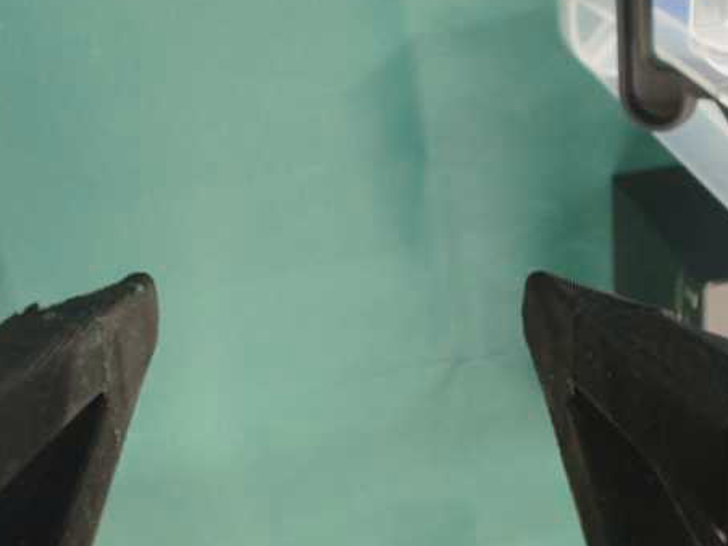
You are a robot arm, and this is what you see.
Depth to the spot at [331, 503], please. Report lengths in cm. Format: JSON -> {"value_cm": 46.8}
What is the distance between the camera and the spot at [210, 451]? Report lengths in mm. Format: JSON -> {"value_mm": 445}
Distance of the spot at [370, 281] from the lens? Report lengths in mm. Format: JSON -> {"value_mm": 417}
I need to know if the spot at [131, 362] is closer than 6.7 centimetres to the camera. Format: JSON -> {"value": false}
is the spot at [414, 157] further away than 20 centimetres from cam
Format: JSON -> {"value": true}
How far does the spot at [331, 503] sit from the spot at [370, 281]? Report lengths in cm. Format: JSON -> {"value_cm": 11.4}
